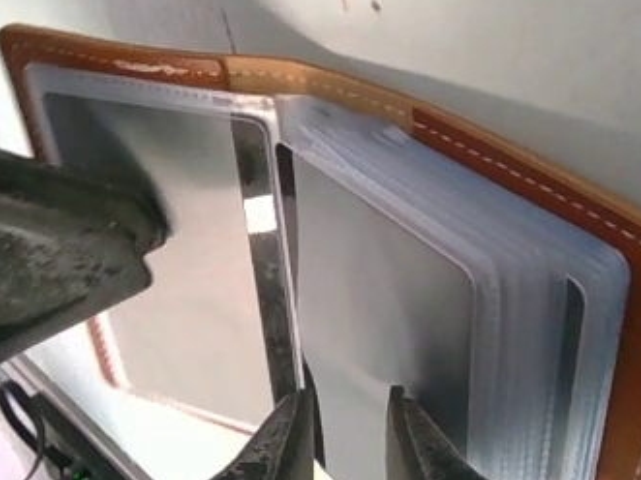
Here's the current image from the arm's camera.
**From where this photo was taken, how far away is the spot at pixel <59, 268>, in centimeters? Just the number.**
16.7

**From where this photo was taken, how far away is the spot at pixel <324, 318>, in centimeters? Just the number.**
16.2

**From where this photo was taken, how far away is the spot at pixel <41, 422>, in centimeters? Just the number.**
49.9

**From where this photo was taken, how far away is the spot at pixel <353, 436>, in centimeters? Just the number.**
17.0

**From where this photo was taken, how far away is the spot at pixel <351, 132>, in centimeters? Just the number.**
14.5

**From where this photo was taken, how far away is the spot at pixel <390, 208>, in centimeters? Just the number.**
12.9

